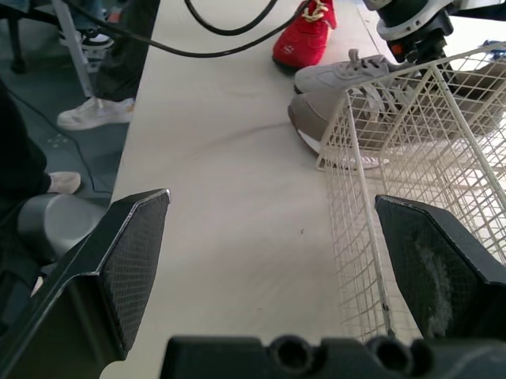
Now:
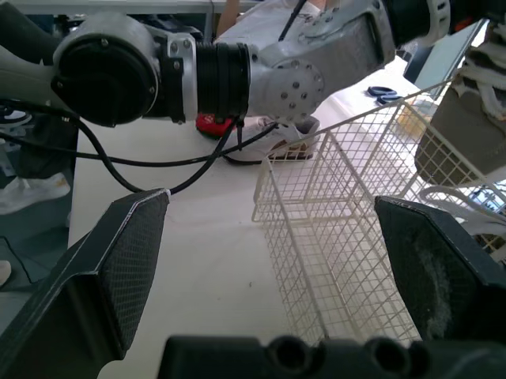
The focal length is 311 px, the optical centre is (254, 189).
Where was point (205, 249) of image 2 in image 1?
[258, 185]
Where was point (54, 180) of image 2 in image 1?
[125, 104]
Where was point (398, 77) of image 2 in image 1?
out of view
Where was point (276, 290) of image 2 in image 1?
[329, 244]
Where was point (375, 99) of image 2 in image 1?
[492, 55]
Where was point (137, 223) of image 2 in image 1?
on the gripper
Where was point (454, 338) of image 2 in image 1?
on the gripper
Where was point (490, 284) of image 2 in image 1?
on the gripper
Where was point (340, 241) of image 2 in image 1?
hidden
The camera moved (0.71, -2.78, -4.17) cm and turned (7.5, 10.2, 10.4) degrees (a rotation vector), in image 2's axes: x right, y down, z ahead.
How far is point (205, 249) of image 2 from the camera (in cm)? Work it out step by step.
Match in image 1: (258, 185)
Lens distortion: small
Without the rotation = (258, 185) rotated by (-7.5, -10.2, -10.4) degrees = (205, 230)
Shift in y = 230 - 249 = -19 px
Pixels from centre = 230 - 189 = 41 px
Depth = (focal length * move down - pixels from centre * move ahead) / shift = (311 * (-2.78) - 41 * (-4.17)) / (-19) = (-864.58 - (-170.97)) / (-19) = -693.61 / (-19) = 36.5 cm
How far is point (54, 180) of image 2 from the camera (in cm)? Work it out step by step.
Match in image 1: (125, 104)
Lens distortion: small
Without the rotation = (125, 104) rotated by (-7.5, -10.2, -10.4) degrees = (47, 172)
Shift in y = 172 - 180 = -8 px, too small to triangulate
Depth by eye: about 112.1 cm
